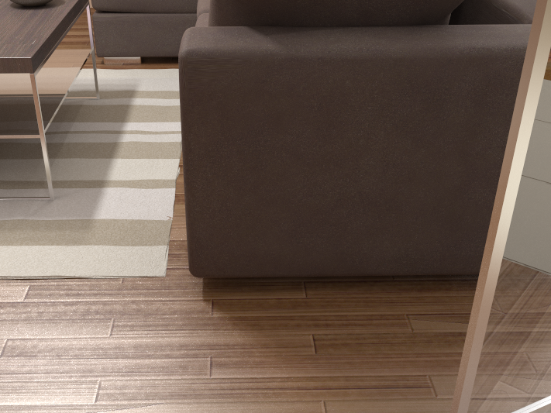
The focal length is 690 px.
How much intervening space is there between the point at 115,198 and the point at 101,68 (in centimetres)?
164

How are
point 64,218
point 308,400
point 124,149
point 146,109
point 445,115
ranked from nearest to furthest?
1. point 308,400
2. point 445,115
3. point 64,218
4. point 124,149
5. point 146,109

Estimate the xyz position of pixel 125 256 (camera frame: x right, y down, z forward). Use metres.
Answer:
(-0.50, 0.17, 2.26)

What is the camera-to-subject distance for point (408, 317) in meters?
2.02

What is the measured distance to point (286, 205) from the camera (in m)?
1.95

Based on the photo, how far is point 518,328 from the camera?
1.49 meters

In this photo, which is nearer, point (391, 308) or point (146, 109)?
point (391, 308)

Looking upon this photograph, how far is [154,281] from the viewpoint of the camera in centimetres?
215

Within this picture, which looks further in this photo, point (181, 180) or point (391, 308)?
point (181, 180)

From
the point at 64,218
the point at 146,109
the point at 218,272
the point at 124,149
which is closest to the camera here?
the point at 218,272

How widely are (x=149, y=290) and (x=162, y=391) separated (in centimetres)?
45

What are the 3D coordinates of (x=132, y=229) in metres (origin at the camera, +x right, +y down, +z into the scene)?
(-0.51, 0.08, 2.42)

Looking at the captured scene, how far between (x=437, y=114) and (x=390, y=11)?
12.5 inches

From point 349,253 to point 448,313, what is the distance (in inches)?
13.3

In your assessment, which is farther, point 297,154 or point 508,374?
point 297,154

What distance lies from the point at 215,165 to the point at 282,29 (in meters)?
0.42

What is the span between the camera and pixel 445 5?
1.91 m

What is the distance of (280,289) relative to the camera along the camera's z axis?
6.99 ft

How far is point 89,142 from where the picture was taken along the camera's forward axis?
3.06 meters

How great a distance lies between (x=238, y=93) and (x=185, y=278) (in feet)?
2.21

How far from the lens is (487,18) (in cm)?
233

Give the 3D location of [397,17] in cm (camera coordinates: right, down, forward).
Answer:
(34, -52, 193)

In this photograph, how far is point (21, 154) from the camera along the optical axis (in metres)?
2.93
